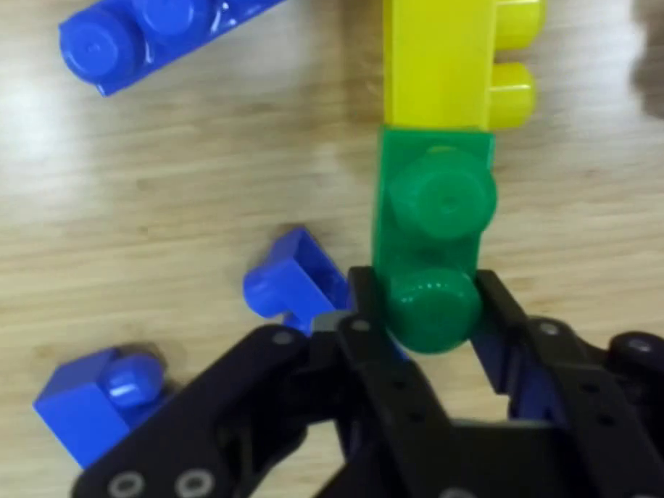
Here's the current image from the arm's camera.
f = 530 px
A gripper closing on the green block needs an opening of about 3.1 cm.
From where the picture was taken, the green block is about 14.5 cm away.
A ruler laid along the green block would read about 6.4 cm.
